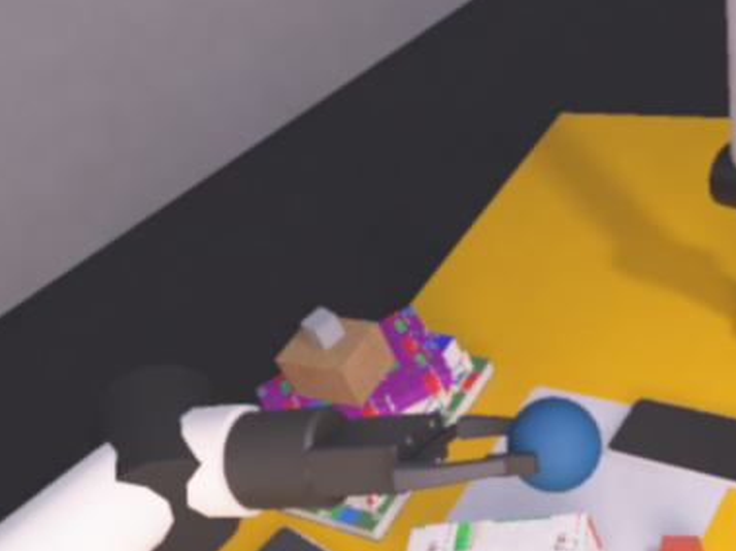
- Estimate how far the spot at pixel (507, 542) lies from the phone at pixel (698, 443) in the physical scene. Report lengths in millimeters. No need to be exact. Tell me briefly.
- About 233mm apart.
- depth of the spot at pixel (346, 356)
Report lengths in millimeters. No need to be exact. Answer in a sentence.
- It's roughly 1136mm from the lens.
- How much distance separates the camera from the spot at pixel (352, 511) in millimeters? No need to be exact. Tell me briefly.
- Roughly 1149mm.
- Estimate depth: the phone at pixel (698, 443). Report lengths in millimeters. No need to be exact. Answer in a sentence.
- The camera is 1054mm from the phone at pixel (698, 443).
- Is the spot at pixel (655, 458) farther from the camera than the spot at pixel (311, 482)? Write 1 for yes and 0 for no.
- 1
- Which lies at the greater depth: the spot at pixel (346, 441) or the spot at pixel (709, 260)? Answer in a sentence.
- The more distant is the spot at pixel (709, 260).
